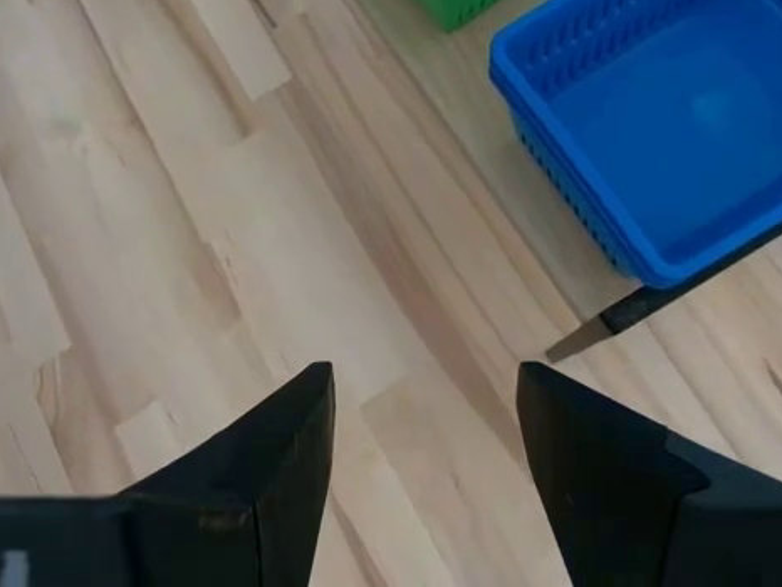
Which direction, up or down in its own view, must the hand go to point right at the blue basket at (712, 99)?
up
Is the blue basket at (712, 99) leftward or rightward of the gripper?
right
I'd like the distance from the camera to the blue basket at (712, 99). In mm, please.
about 246 millimeters
